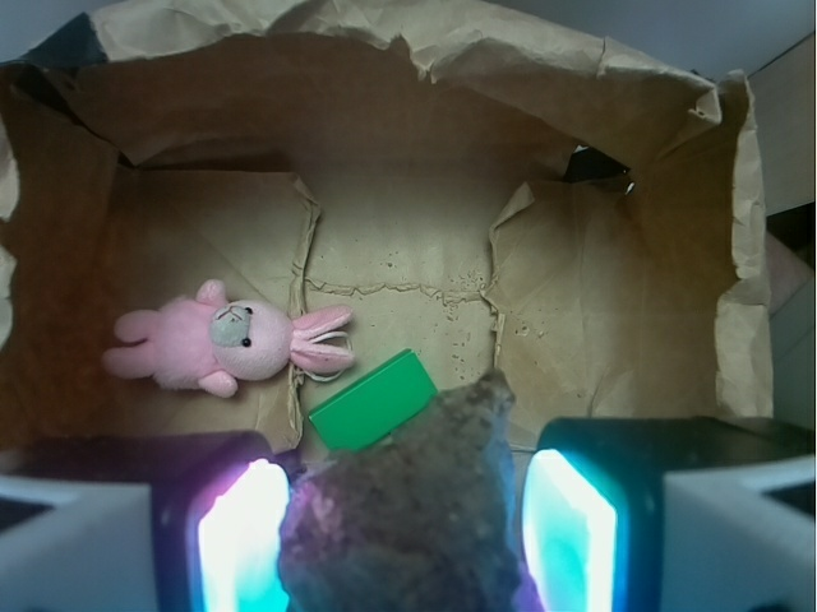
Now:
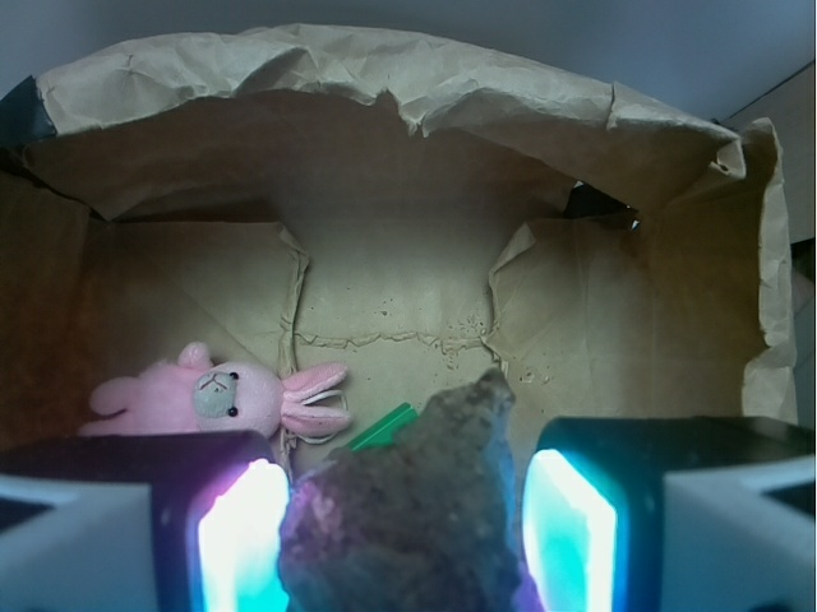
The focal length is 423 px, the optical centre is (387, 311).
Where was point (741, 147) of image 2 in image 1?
[717, 96]
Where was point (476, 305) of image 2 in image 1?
[477, 261]
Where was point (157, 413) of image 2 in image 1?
[176, 342]
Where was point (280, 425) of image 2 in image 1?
[289, 360]
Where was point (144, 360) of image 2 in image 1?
[164, 298]
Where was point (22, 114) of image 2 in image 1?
[78, 40]
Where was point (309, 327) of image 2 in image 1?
[319, 274]
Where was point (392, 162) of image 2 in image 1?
[402, 120]
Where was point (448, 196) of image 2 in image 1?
[454, 157]
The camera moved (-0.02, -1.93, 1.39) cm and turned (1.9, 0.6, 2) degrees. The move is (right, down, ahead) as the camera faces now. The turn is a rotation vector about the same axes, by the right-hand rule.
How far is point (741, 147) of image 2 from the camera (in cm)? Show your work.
In image 1: (717, 96)
Lens distortion: too large to triangulate
Depth ~ 10.3 cm
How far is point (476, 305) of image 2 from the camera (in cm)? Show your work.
In image 1: (477, 261)
Lens distortion: small
Corrected for the turn = (477, 261) rotated by (-1.9, -0.6, -2) degrees = (471, 272)
Parallax in y = 272 - 305 = -33 px
Pixels from centre = 272 - 311 = -39 px
Depth = (focal length * move down - pixels from centre * move ahead) / parallax = (423 * (-1.93) - (-39) * 1.39) / (-33) = (-816.39 - (-54.21)) / (-33) = -762.18 / (-33) = 23.1 cm
